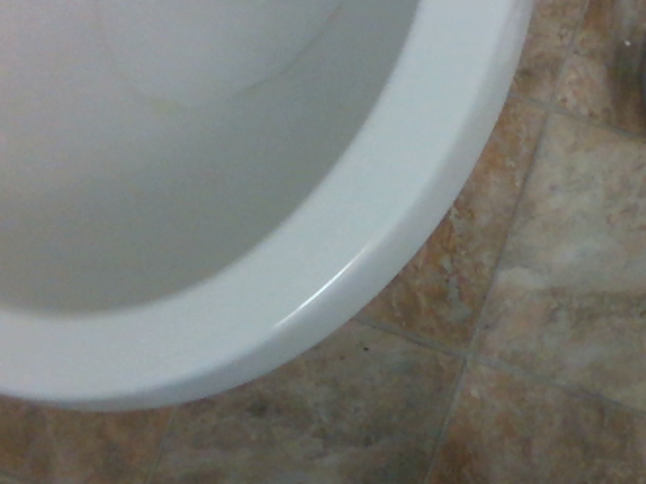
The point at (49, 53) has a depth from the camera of twenty-eight inches.
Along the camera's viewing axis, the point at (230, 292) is twenty-one inches out.
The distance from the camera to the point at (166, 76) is twenty-eight inches.
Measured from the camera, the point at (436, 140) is twenty-one inches away.
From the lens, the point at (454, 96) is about twenty-one inches away.
